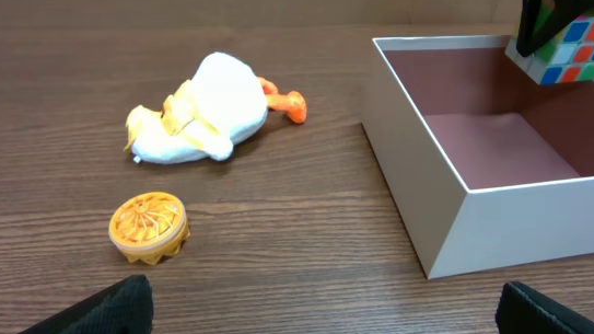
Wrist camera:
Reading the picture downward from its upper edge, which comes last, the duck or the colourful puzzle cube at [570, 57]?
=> the duck
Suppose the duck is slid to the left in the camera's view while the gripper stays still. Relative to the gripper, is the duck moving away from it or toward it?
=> away from it
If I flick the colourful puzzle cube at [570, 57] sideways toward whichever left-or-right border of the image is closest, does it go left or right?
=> right
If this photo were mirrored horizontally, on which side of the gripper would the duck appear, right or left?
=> right
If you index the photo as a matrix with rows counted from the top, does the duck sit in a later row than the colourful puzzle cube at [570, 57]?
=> yes
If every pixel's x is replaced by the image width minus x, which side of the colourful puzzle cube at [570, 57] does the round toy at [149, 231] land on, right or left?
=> right
